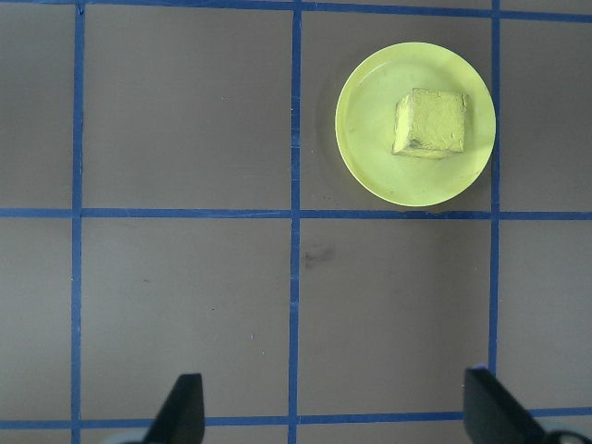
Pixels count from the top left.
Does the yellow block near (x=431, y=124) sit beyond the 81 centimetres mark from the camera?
No.

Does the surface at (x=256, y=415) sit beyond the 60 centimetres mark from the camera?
No.

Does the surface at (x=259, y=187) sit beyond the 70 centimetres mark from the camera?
No.

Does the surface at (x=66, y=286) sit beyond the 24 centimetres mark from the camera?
Yes.

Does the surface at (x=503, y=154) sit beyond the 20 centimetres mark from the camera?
Yes.

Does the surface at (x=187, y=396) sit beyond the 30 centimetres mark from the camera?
No.

